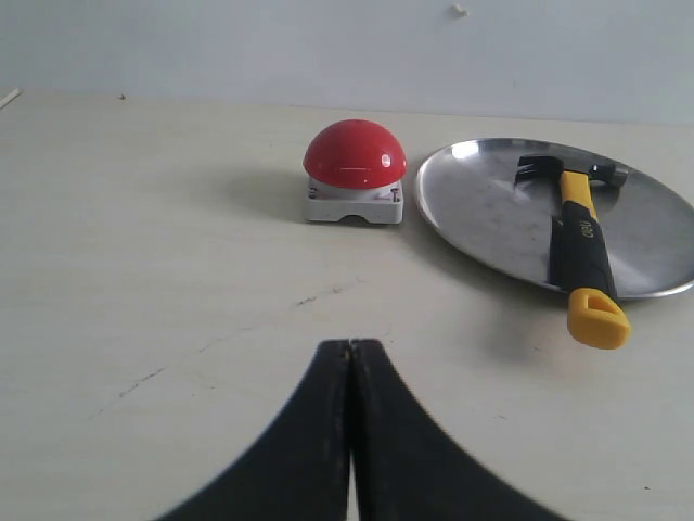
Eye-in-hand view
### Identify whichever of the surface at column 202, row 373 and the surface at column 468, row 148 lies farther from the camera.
The surface at column 468, row 148

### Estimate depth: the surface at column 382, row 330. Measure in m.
0.360 meters

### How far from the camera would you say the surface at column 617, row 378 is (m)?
0.339 meters

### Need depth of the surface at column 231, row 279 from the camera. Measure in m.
0.393 meters

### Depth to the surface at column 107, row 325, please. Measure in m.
0.349 meters

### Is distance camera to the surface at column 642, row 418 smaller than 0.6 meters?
Yes

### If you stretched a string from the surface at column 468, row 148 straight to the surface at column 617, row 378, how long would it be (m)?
0.310 meters

